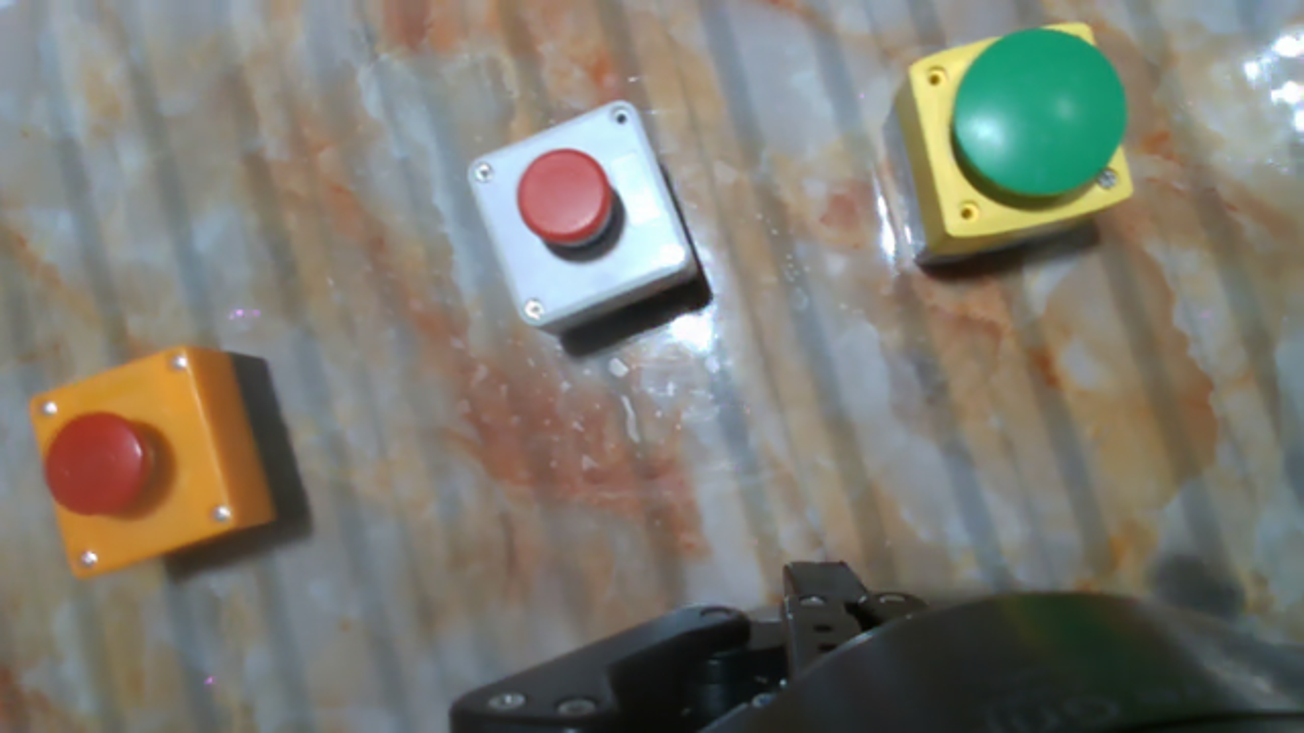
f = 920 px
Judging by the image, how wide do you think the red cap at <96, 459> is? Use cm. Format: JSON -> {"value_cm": 3.9}
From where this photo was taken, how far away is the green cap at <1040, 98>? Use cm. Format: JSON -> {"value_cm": 32.8}
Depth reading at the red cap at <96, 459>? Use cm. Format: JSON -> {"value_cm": 35.2}
